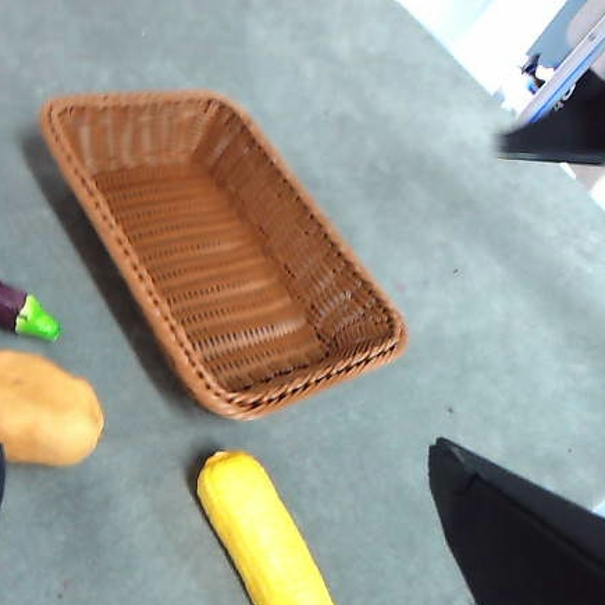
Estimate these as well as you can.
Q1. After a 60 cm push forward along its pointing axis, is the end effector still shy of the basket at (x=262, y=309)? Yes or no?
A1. no

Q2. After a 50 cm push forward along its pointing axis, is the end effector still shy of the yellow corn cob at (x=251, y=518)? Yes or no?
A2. no

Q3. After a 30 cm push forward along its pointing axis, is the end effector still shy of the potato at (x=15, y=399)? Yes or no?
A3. no

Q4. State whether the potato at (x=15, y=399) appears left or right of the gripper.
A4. Hmm, left.

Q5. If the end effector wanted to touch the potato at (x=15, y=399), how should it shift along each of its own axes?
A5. In the end effector's own frame, reaching the potato at (x=15, y=399) takes a move of 11.0 cm left, 8.1 cm down and 19.3 cm forward.

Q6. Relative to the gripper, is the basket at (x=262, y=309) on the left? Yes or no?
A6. no

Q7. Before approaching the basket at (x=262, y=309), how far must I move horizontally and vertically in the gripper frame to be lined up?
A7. Aligning the claw with the basket at (x=262, y=309) in gripper coordinates takes 3.6 cm right and 9.3 cm down.

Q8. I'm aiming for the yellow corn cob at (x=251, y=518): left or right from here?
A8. right

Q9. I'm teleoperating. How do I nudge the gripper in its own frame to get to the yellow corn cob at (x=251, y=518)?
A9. It's 1.9 cm right, 16.0 cm down and 19.7 cm forward.

